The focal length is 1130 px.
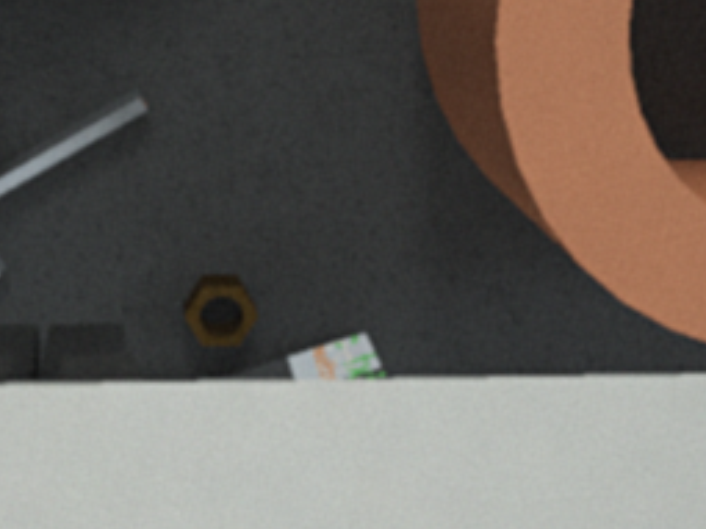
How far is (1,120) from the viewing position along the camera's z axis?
210 millimetres

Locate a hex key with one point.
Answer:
(23, 173)

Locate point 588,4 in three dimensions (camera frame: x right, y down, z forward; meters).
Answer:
(0.034, -0.039, 0.174)

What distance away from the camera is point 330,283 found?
0.235 meters

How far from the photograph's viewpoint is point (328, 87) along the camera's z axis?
0.220 meters

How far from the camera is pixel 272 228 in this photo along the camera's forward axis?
8.99 inches

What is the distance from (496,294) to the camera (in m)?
0.243

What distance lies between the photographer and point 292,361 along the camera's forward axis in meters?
0.237

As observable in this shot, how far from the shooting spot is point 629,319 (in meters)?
0.251

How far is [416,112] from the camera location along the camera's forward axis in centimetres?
22.5

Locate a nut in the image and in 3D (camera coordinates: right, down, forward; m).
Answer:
(231, 328), at (-0.025, 0.013, 0.230)
